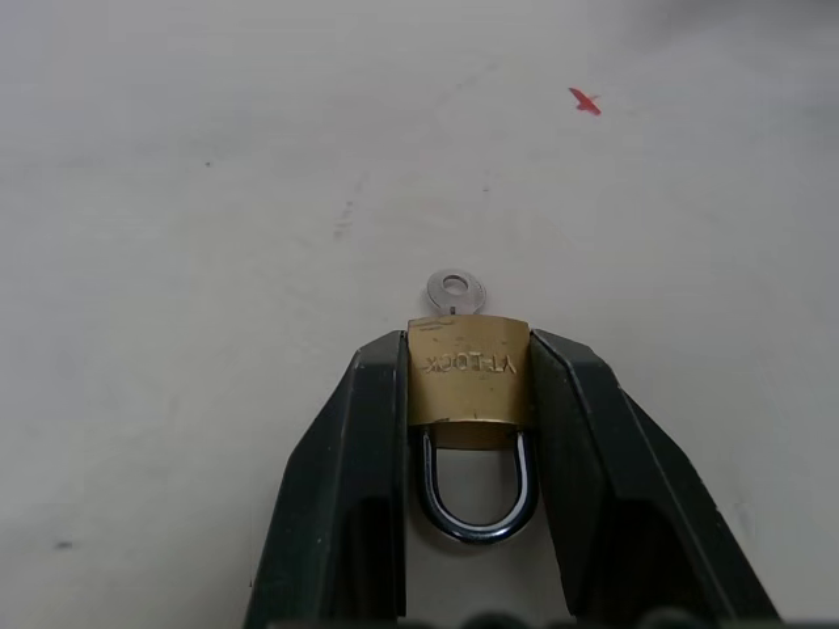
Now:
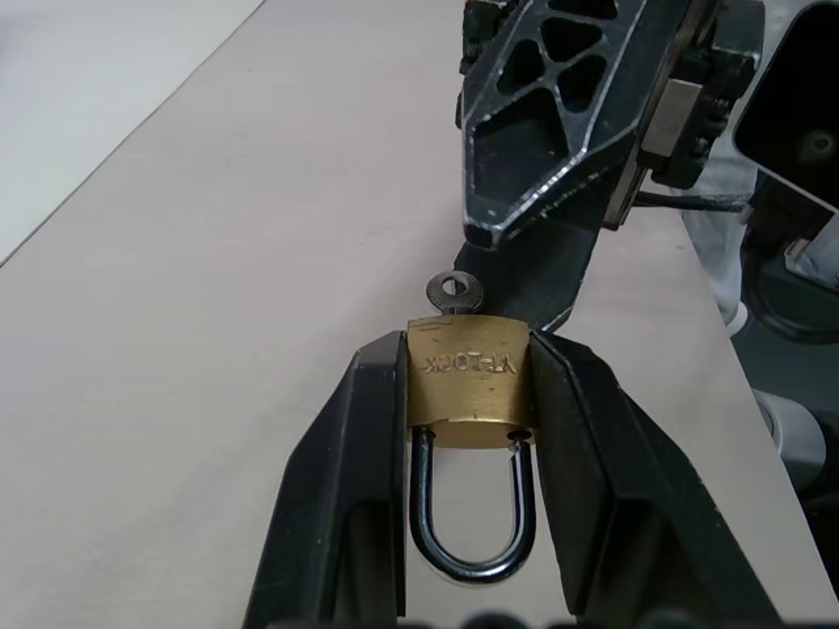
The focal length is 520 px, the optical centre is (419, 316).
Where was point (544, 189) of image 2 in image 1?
moved
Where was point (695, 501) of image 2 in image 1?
on the gripper
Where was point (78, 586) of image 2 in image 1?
[188, 120]
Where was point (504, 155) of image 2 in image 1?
moved
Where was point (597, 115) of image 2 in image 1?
moved
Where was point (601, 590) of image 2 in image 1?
on the gripper
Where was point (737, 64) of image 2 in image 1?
moved
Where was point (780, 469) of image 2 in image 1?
out of view
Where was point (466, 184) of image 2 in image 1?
moved
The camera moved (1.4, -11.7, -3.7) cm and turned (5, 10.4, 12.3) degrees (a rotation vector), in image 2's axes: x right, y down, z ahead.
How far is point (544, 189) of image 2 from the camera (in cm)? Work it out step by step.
In image 1: it moved, so can't triangulate
Depth by eye ≈ 7.1 cm
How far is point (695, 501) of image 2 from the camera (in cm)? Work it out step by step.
In image 1: it moves with the camera, so can't triangulate
Depth by eye ≈ 6.4 cm
